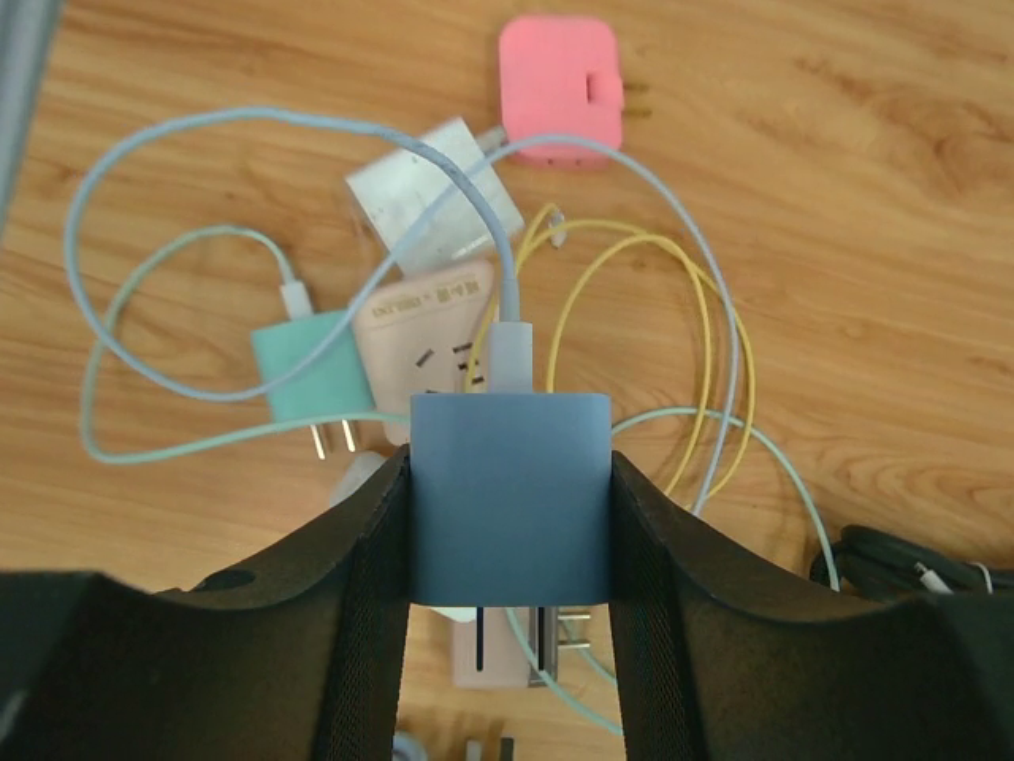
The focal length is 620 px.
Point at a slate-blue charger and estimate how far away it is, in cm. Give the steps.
Pixel: (510, 468)
Endpoints: (510, 393), (510, 606)
Size in the image = 606 - 393 = 213 px
Real size ≈ 4.1 cm
Depth = focal length × real size / size in the image = 620 × 4.1 / 213 = 11.9 cm
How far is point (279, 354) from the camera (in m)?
0.243
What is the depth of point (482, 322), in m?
0.224
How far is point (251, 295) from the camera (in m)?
0.269
